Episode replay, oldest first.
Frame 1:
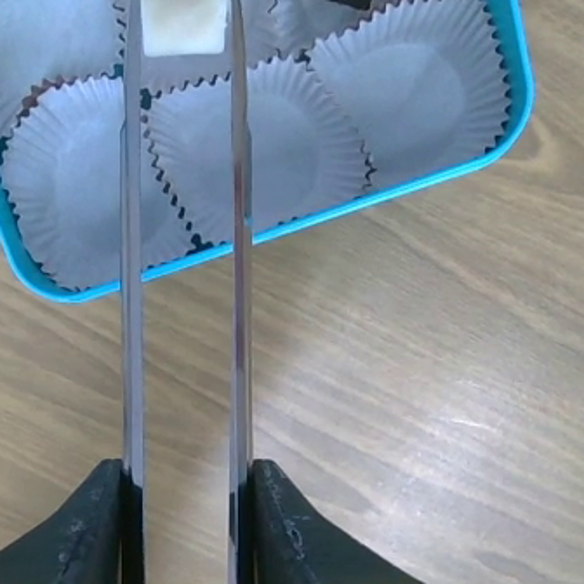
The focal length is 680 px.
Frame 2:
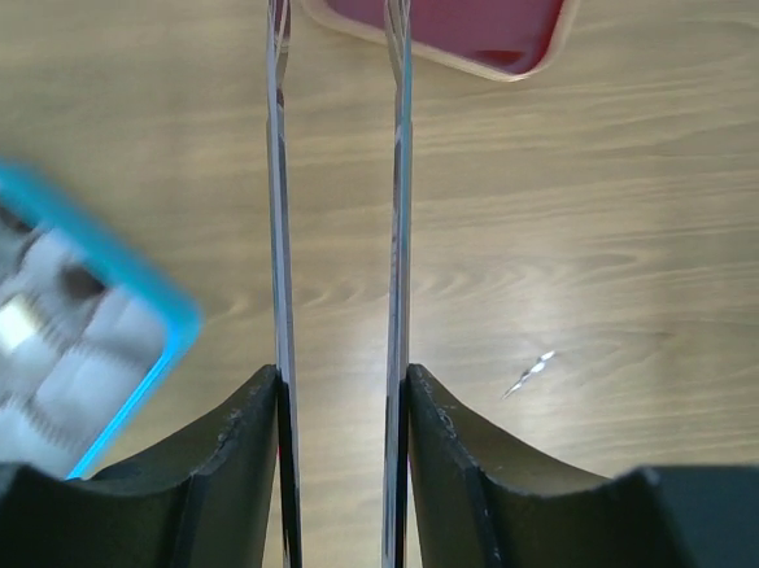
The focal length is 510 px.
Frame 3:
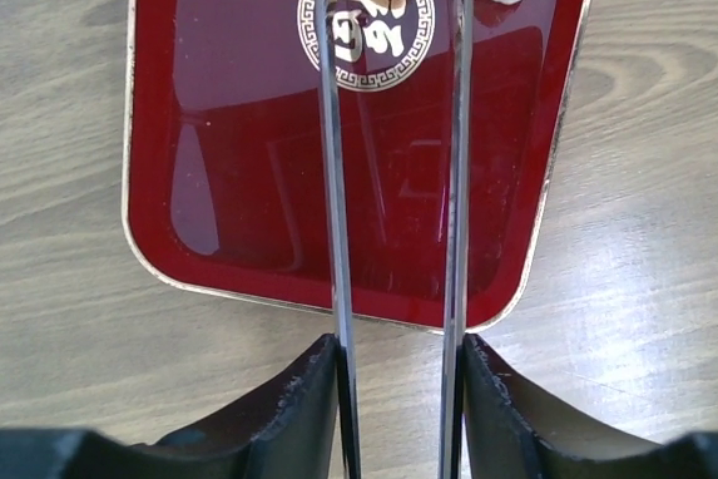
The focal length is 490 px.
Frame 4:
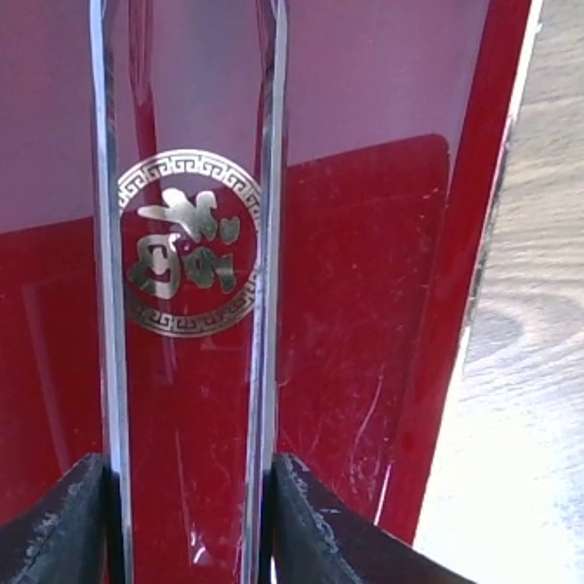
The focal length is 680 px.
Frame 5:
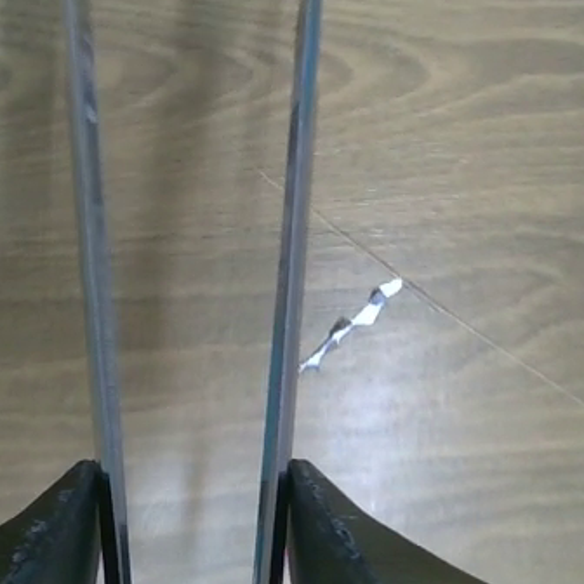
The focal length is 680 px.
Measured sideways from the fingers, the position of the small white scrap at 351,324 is 4.9 centimetres to the right.
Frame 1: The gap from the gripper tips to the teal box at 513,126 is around 16.4 centimetres.
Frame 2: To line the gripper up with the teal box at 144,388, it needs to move 12.6 centimetres to the left.
